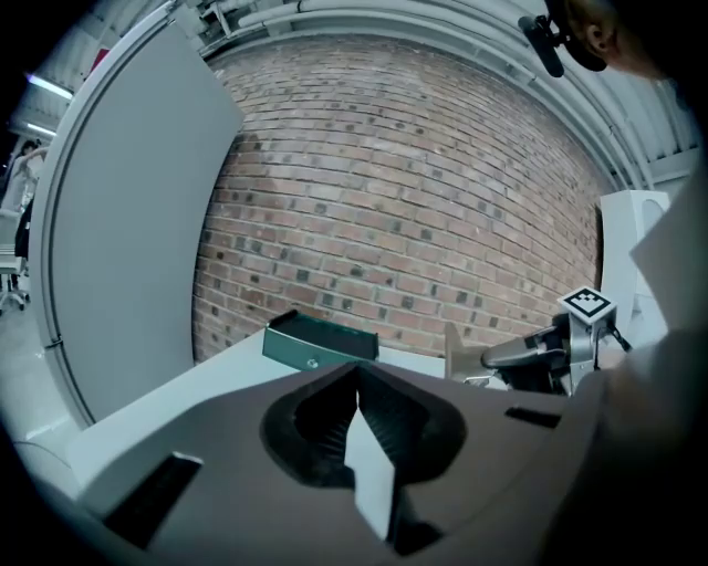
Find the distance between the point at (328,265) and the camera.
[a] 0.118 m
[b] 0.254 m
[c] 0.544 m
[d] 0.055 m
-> [c] 0.544 m
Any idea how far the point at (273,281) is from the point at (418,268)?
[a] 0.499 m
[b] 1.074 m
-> [a] 0.499 m
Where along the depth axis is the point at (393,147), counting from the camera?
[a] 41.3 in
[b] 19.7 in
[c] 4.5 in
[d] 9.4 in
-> [b] 19.7 in
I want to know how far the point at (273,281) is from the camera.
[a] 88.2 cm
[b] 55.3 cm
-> [b] 55.3 cm
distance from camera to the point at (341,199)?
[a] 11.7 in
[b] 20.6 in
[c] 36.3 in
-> [b] 20.6 in
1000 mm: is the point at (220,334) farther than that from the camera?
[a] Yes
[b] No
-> [b] No
